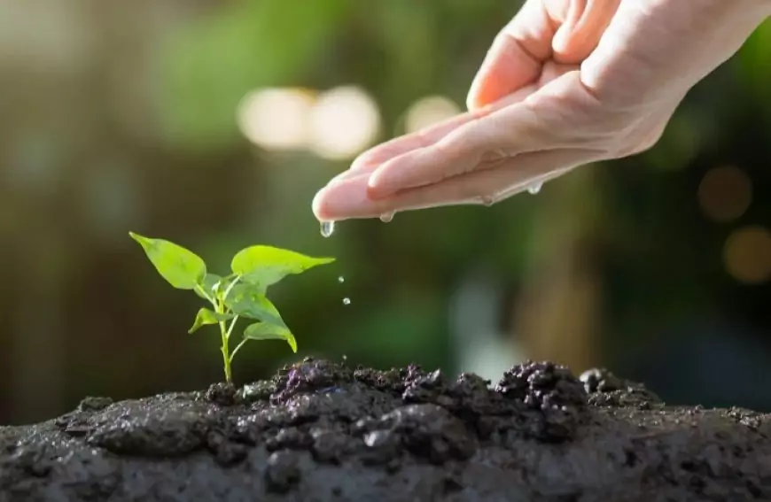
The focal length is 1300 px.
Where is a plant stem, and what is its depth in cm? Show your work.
Location: (225, 343)
Opposite edges: (220, 301), (229, 383)
Size in pixels = √((229 − 220)² + (383 − 301)²) = 82 px
Physical size ≈ 2.6 cm
Distance = focal length × physical size ÷ size in pixels = 1300 × 2.6 ÷ 82 = 41.2 cm
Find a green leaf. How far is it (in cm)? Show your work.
Location: (271, 264)
Opposite edges: (230, 266), (334, 259)
Size in pixels = √((334 − 230)² + (266 − 259)²) = 104 px
Physical size ≈ 3.2 cm
Distance = focal length × physical size ÷ size in pixels = 1300 × 3.2 ÷ 104 = 40.0 cm
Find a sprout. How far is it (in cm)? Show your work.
Location: (231, 289)
Opposite edges: (128, 234), (293, 335)
Size in pixels = √((293 − 128)² + (335 − 234)²) = 193 px
Physical size ≈ 5.9 cm
Distance = focal length × physical size ÷ size in pixels = 1300 × 5.9 ÷ 193 = 39.7 cm
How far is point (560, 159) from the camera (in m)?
0.428
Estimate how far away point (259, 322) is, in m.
0.404
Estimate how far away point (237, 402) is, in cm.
38.8
